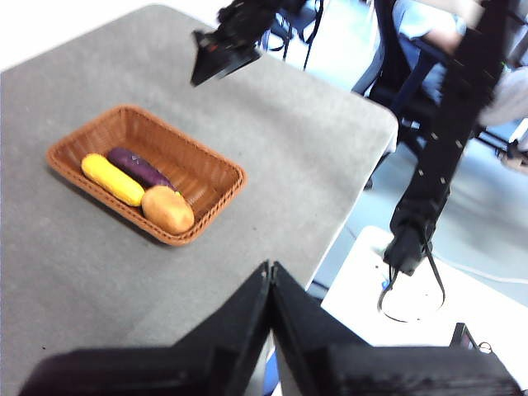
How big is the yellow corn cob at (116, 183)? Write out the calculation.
Real size ≈ 11.1 cm
Edge pixels: (84, 158), (140, 201)
Apparent size = √((140 - 84)² + (201 - 158)²) = 71 px
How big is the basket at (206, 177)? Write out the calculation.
Real size ≈ 27.8 cm
Edge pixels: (81, 127), (217, 214)
Apparent size = √((217 - 81)² + (214 - 127)²) = 161 px
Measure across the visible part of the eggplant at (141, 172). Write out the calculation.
Real size ≈ 3.8 cm
Edge pixels: (136, 180), (149, 162)
Apparent size = √((149 - 136)² + (180 - 162)²) = 22 px
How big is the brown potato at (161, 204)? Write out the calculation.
Real size ≈ 8.8 cm
Edge pixels: (145, 193), (191, 225)
Apparent size = √((191 - 145)² + (225 - 193)²) = 56 px
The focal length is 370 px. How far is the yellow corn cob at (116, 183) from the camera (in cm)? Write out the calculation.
Distance = focal length · real size / apparent size = 370 · 11.1 / 71 = 57.8 cm
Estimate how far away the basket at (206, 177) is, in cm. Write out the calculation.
Distance = focal length · real size / apparent size = 370 · 27.8 / 161 = 63.9 cm
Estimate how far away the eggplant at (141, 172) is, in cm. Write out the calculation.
Distance = focal length · real size / apparent size = 370 · 3.8 / 22 = 63.9 cm
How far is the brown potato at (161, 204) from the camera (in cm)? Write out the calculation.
Distance = focal length · real size / apparent size = 370 · 8.8 / 56 = 58.1 cm
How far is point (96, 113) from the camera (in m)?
0.771
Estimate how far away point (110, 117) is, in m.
0.673
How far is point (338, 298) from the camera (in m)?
0.608
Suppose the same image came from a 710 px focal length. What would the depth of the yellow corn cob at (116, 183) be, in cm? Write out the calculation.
Distance = focal length · real size / apparent size = 710 · 11.1 / 71 = 111.0 cm
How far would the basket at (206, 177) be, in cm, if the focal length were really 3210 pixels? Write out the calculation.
Distance = focal length · real size / apparent size = 3210 · 27.8 / 161 = 554.3 cm
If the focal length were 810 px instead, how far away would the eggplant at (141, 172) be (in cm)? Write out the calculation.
Distance = focal length · real size / apparent size = 810 · 3.8 / 22 = 139.9 cm
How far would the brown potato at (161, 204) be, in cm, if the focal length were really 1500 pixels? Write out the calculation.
Distance = focal length · real size / apparent size = 1500 · 8.8 / 56 = 235.7 cm
